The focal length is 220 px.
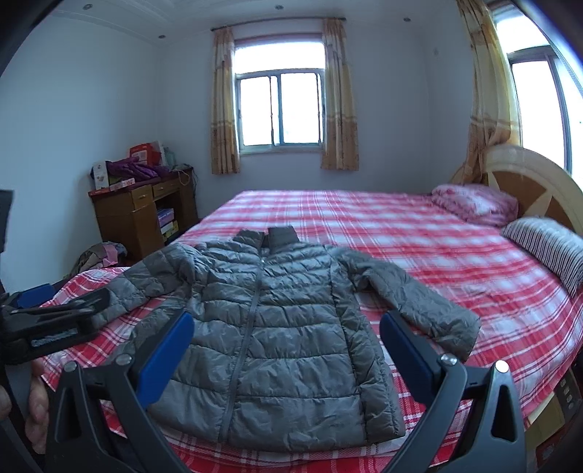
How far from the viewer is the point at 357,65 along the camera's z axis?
5.881ft

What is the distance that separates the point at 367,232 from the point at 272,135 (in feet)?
6.546

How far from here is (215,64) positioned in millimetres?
1862

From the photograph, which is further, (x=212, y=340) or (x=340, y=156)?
(x=340, y=156)

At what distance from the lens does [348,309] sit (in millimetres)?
408

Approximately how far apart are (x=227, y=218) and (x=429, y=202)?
1365mm

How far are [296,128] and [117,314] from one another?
8.241 feet

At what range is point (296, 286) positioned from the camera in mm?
503

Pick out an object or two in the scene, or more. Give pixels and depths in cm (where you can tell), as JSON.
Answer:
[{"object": "pink folded quilt", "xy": [474, 204], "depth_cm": 94.8}, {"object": "striped pillow", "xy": [547, 247]}]

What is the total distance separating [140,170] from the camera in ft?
5.403

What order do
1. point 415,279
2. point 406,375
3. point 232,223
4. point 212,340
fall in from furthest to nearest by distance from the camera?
point 232,223 → point 415,279 → point 212,340 → point 406,375

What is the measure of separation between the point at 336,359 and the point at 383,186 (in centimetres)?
243.5

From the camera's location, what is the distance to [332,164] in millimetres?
2271

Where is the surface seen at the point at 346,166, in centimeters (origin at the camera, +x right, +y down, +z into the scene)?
(66.9, -87.9, 222.7)

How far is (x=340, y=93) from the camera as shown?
1921 mm

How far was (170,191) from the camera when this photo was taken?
2.086m

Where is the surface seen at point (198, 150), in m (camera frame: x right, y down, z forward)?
(-1.058, -1.193, 2.420)
